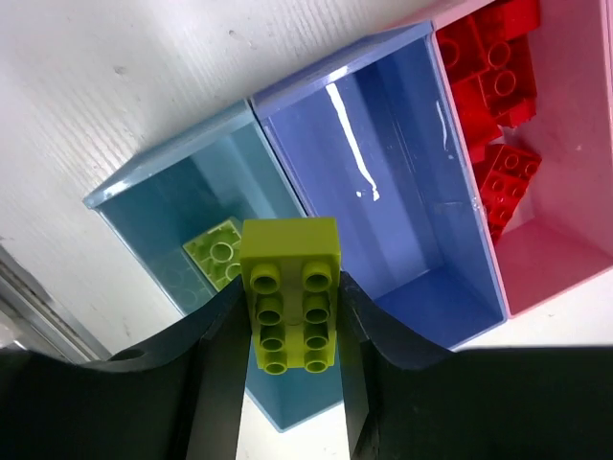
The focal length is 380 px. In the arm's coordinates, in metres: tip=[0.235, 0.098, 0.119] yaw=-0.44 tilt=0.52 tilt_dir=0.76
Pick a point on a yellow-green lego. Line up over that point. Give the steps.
Yellow-green lego: pixel (290, 256)
Spot straight below the gripper: (295, 281)
Gap right in the picture ≈ -0.004 m
Gap up in the picture ≈ 0.021 m
Picture right, in the arm's axes = (cos(yaw), sin(yaw)) = (cos(-0.44), sin(-0.44)) = (0.905, -0.426)
Picture up, in the arm's axes = (-sin(yaw), cos(yaw)) = (0.426, 0.905)
Move = gap right × picture right + gap up × picture up = -0.004 × (0.905, -0.426) + 0.021 × (0.426, 0.905) = (0.005, 0.021) m
Goal = tip + move = (0.235, 0.098) + (0.005, 0.021) = (0.240, 0.119) m
Length of the move = √(0.005² + 0.021²) = 0.022 m
Lined up to begin with (within 0.02 m)? 0.022 ≥ 0.02, so no
